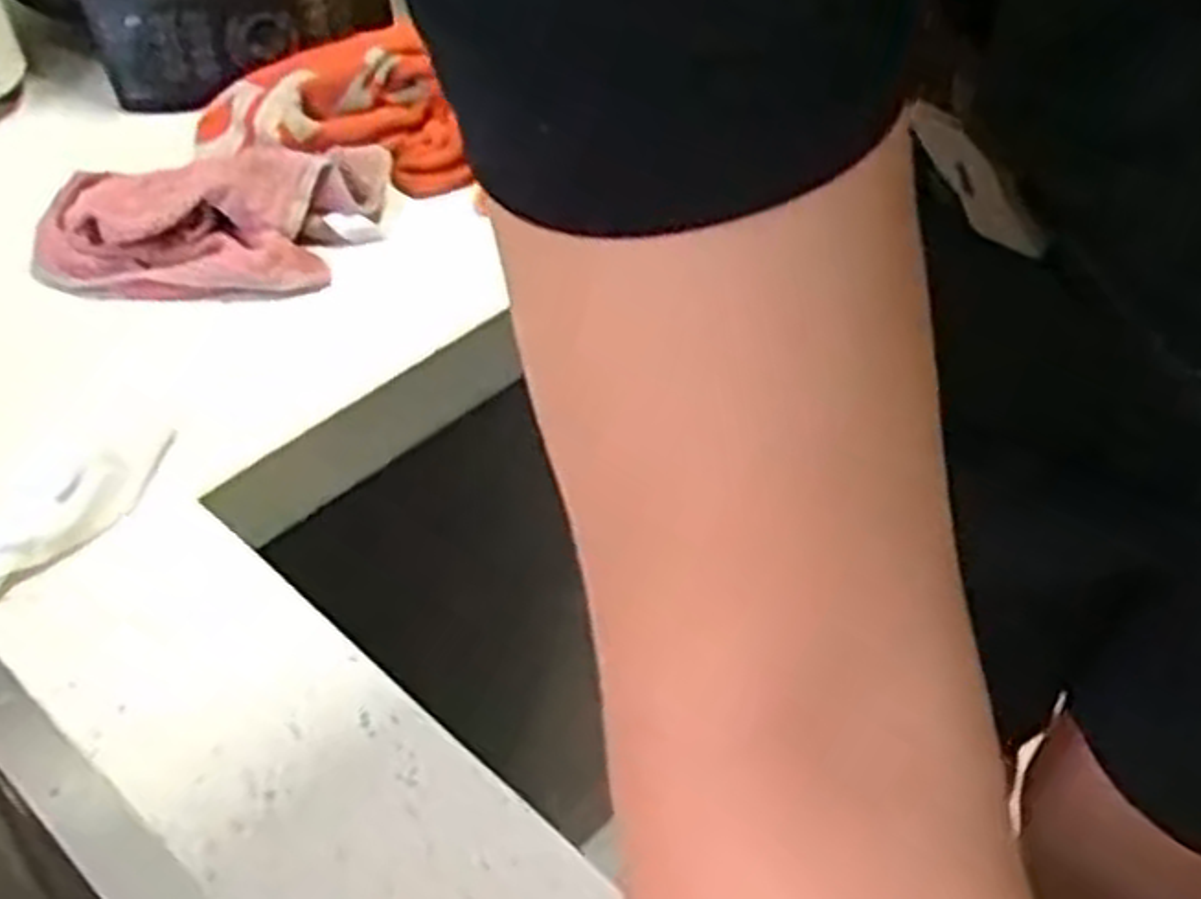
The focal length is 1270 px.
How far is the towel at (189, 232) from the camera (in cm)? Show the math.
Edges: (40, 219), (379, 216)
Actual span ~ 17.1 cm
Apparent span = sqrt((379 - 40)**2 + (219 - 216)**2) = 339 px
Distance = focal length * actual span / apparent span = 1270 * 17.1 / 339 = 64.1 cm
